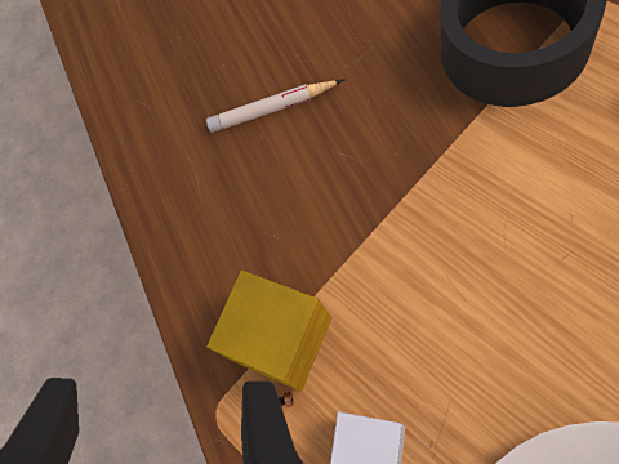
Prompt: Find the left/right offset of the roll of tape near (x=516, y=70) relative to the tips of the gripper. No need to be exact.
Response: Maybe 201 mm to the right.

Prompt: Lateral offset, tool tip to the cube near (x=366, y=441)? No need to be exact.
Response: About 98 mm to the right, I think.

Prompt: How far does the hand have to reach forward to get level with the block near (x=271, y=329)? No need to be exact.
Response: About 232 mm along the axis.

Prompt: Does the marker near (x=268, y=105) lie left or right of the jaws?
Response: Right, no doubt.

